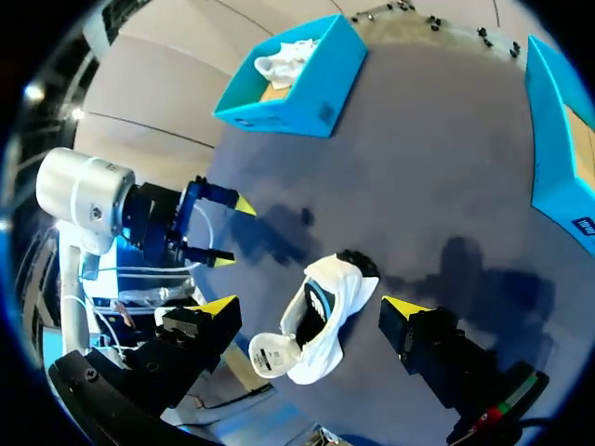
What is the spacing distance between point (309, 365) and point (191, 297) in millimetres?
2543

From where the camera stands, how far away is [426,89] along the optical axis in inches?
10.18

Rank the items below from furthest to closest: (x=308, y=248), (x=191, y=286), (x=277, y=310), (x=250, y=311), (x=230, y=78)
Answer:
(x=191, y=286)
(x=230, y=78)
(x=250, y=311)
(x=277, y=310)
(x=308, y=248)

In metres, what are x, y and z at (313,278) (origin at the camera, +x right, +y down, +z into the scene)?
(0.003, 0.060, 0.232)

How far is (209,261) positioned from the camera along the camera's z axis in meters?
0.285

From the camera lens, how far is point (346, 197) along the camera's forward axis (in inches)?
13.72

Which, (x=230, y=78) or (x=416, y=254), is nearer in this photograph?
(x=416, y=254)

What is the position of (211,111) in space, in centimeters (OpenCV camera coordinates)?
(-86.6, -102.6, 131.9)

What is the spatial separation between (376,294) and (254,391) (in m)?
1.257

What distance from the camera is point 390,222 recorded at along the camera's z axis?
0.298 m

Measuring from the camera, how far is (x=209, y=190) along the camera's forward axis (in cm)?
23.3

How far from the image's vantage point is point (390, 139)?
0.304 m

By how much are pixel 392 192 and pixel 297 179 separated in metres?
0.210

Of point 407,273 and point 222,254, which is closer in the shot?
point 407,273

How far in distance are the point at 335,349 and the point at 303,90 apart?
0.461 m

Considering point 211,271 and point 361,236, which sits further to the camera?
point 211,271

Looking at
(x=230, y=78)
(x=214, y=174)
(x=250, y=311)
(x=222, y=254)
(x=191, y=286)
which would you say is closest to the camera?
(x=222, y=254)

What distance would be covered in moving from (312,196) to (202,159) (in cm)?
169.8

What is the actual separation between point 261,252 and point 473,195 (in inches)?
18.05

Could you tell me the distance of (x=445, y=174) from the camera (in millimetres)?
246

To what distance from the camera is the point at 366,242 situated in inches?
12.54

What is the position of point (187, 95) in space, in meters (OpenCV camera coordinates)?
(-1.008, -1.088, 1.075)

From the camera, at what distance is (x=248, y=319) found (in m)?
0.483
